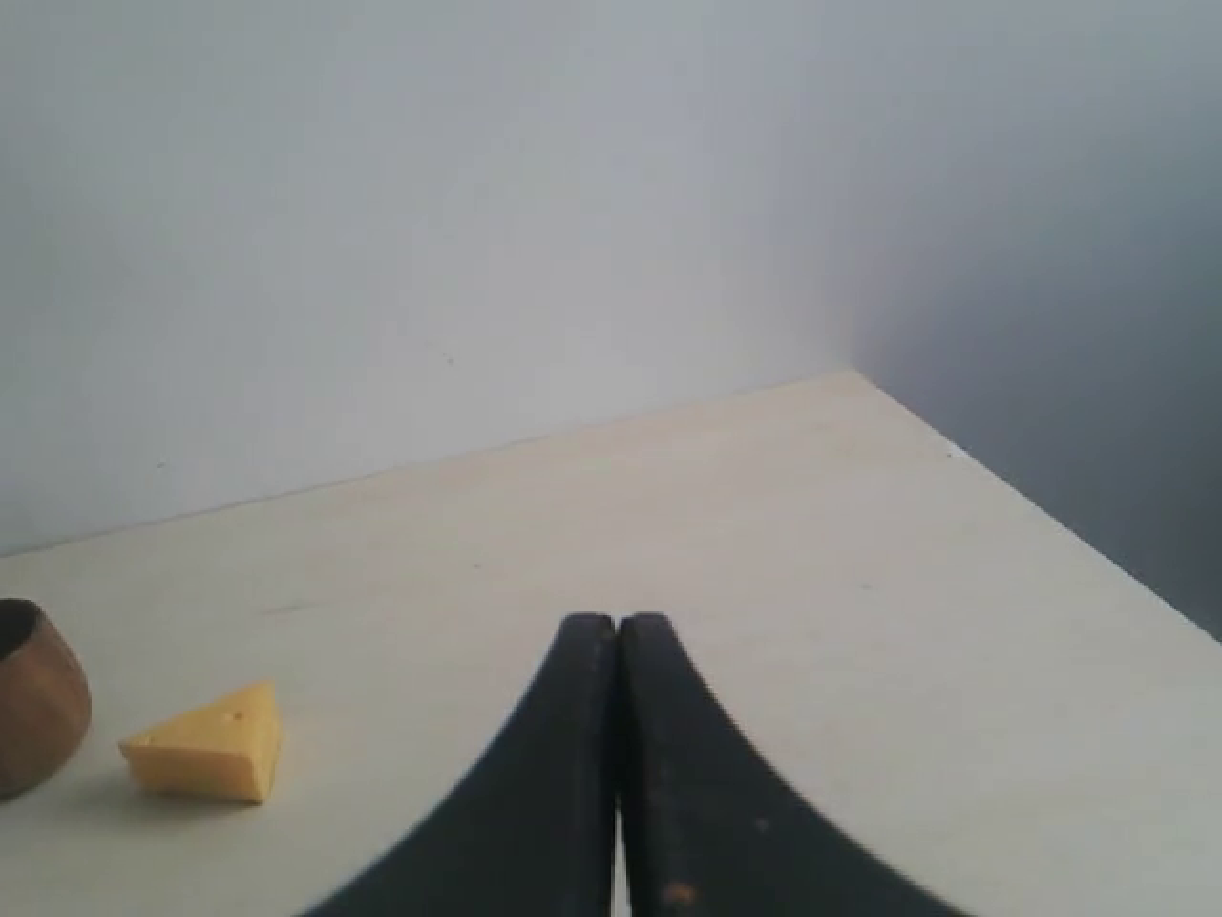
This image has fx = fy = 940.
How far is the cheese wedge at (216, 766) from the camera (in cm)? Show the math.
Real span ≈ 4.5 cm
Endpoints: (193, 711), (231, 799)
Span in the image = √((231 - 193)² + (799 - 711)²) = 96 px
Depth = focal length · real span / span in the image = 940 · 4.5 / 96 = 44.1 cm
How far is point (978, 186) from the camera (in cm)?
71.5
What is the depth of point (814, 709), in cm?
46.7
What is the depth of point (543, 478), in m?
0.674
